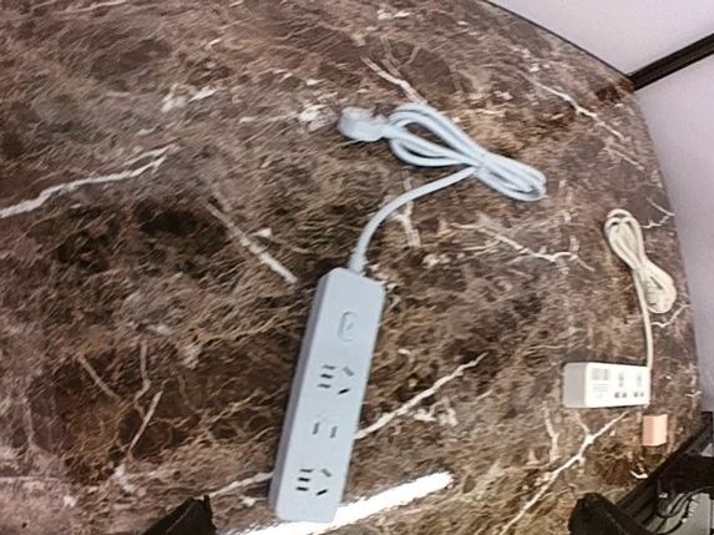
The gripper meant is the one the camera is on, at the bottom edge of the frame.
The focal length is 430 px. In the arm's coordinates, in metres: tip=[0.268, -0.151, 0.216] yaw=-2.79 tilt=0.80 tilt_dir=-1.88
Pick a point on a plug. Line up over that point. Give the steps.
Plug: at (355, 121)
Spot straight below the gripper: (233, 433)
Error right in the image ≈ 0.075 m
Error up in the image ≈ 0.233 m
Image right, in the arm's axes = (cos(yaw), sin(yaw)) = (cos(-2.79), sin(-2.79)) = (-0.939, -0.344)
Image up, in the arm's axes = (-sin(yaw), cos(yaw)) = (0.344, -0.939)
Move = error right · image right + error up · image up = 0.075 · (-0.939, -0.344) + 0.233 · (0.344, -0.939) = (0.010, -0.245) m
Target = tip + move = (0.268, -0.151) + (0.010, -0.245) = (0.278, -0.396) m
Length of the move = √(0.010² + (-0.245)²) = 0.245 m
Already lined up (within 0.02 m)? 0.245 ≥ 0.02, so no
